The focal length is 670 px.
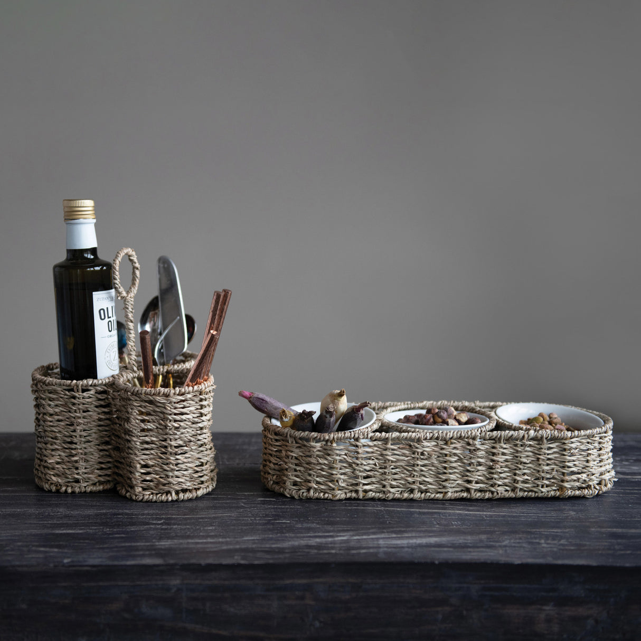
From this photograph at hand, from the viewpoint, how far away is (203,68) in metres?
2.11

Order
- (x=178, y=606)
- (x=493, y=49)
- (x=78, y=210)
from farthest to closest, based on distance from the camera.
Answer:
(x=493, y=49)
(x=78, y=210)
(x=178, y=606)

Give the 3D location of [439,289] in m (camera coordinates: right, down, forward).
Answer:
(0.39, -0.10, 2.21)

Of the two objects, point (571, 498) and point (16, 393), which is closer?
point (571, 498)

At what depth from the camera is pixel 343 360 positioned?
2.25 meters

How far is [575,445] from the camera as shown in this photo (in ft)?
3.21

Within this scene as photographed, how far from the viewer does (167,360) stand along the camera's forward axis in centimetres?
114

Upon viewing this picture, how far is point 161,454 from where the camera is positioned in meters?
0.96

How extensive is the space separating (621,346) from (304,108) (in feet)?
4.16

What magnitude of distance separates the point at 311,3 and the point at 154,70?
0.53m

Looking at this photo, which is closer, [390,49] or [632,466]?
[632,466]

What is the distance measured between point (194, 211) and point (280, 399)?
0.68 m

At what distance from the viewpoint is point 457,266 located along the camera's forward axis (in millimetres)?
2188

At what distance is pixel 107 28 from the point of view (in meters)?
2.09

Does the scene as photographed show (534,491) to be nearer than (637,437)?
Yes

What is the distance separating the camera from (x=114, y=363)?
1.02 metres

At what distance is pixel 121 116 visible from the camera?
2.13 meters

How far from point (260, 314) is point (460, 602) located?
1.51 meters

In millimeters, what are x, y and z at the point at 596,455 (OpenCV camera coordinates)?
(409, 200, 994)

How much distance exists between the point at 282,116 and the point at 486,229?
0.75m

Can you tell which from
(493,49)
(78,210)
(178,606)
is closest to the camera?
(178,606)

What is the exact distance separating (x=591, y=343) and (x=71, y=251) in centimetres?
174

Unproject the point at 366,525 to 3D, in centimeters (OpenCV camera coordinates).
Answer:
(6, 27, 90)
